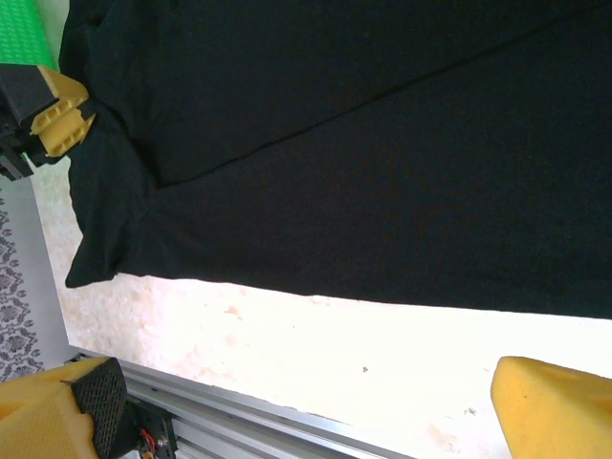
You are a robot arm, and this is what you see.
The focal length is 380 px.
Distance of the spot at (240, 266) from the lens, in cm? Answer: Approx. 32.7 cm.
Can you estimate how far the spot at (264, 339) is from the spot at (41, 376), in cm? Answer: Approx. 25.9 cm.
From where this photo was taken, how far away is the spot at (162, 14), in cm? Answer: Approx. 32.8 cm.
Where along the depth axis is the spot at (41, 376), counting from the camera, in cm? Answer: Approx. 8.0 cm.
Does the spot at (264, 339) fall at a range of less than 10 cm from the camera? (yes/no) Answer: No.
